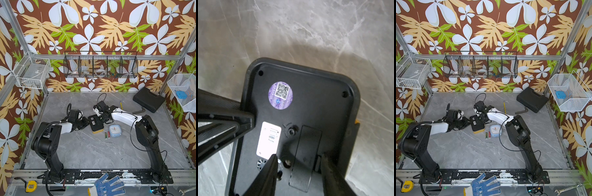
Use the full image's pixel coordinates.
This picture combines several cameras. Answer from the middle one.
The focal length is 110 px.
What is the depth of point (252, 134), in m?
0.107
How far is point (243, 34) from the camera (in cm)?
14.3
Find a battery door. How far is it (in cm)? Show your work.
Position in the image: (305, 152)
Endpoints: (295, 156), (315, 161)
Apparent size = sqrt((315 - 295)**2 + (161 - 156)**2) = 21 px
Actual size ~ 1.8 cm
Distance from the camera = focal length * actual size / apparent size = 110 * 1.8 / 21 = 9.4 cm
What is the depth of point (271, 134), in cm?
10.3
